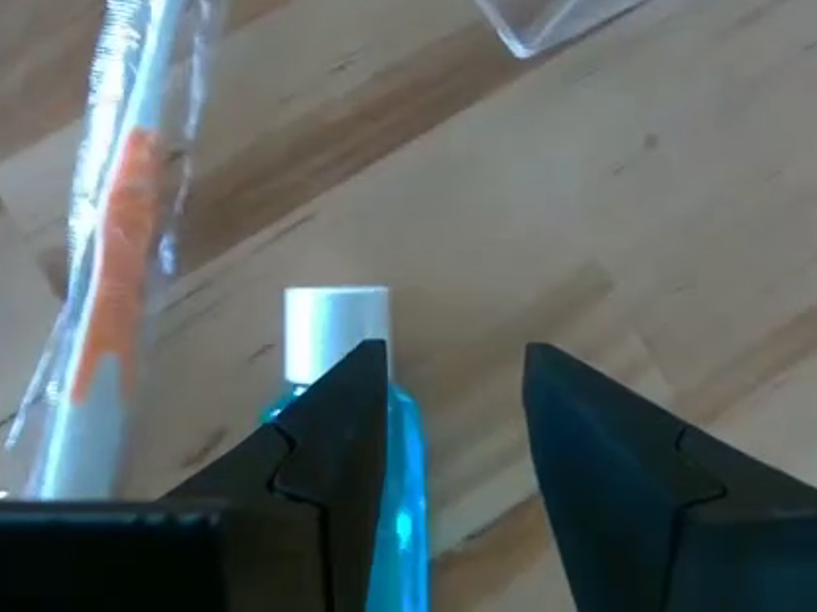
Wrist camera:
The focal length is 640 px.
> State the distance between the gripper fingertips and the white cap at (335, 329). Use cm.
4.2
